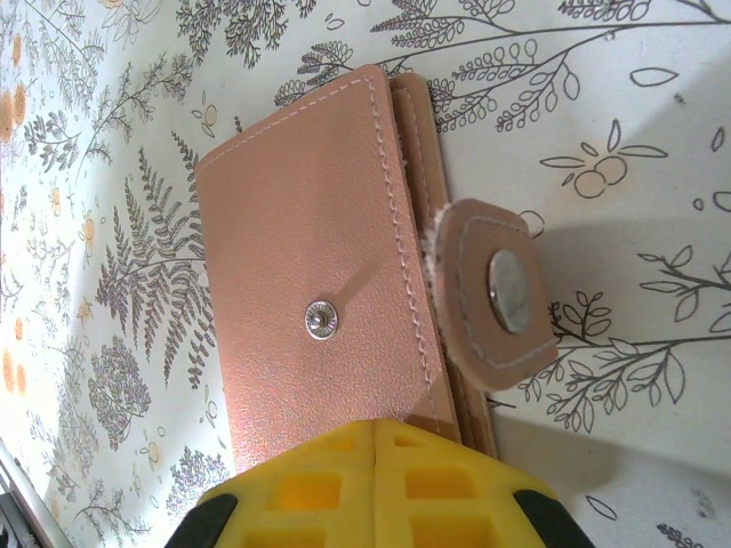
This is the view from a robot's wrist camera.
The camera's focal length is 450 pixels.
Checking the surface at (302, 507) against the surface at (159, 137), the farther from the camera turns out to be the surface at (159, 137).
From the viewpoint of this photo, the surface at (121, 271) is 20.9 centimetres away.
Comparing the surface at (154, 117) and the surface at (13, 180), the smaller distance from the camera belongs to the surface at (154, 117).
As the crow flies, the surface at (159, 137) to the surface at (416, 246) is 14.2 centimetres.
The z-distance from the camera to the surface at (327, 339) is 10.0 centimetres.
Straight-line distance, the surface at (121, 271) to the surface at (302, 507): 17.7 centimetres.
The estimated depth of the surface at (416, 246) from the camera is 8.8 centimetres.
